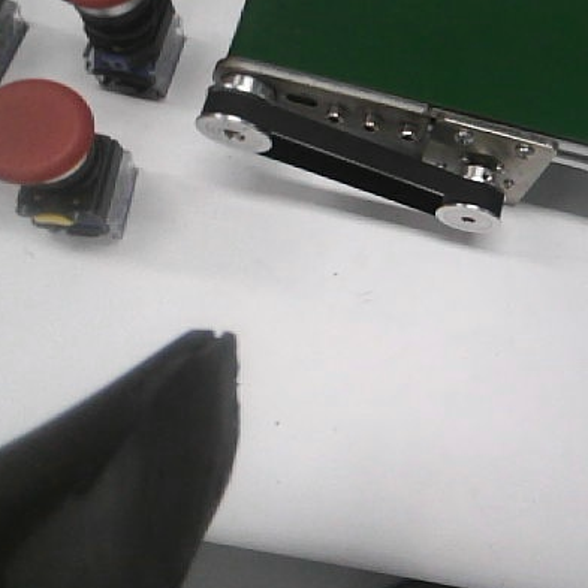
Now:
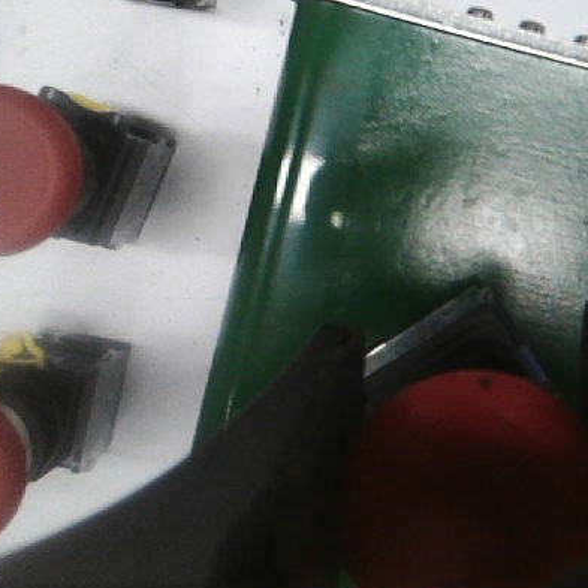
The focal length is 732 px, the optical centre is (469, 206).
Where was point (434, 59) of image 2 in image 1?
out of view
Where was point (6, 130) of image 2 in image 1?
out of view
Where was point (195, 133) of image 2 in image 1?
out of view
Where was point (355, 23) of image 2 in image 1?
out of view
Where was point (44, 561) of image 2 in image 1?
on the gripper
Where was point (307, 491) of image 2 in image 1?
on the gripper
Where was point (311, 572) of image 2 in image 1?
on the gripper
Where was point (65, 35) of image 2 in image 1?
out of view
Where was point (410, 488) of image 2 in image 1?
out of view
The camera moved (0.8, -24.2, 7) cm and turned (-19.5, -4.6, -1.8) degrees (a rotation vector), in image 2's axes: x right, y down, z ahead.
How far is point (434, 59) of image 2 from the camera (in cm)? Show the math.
Same point in image 1: out of view, so can't triangulate
Depth ≈ 17.6 cm
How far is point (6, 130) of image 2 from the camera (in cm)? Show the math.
Same point in image 1: out of view, so can't triangulate
Depth ≈ 16.4 cm
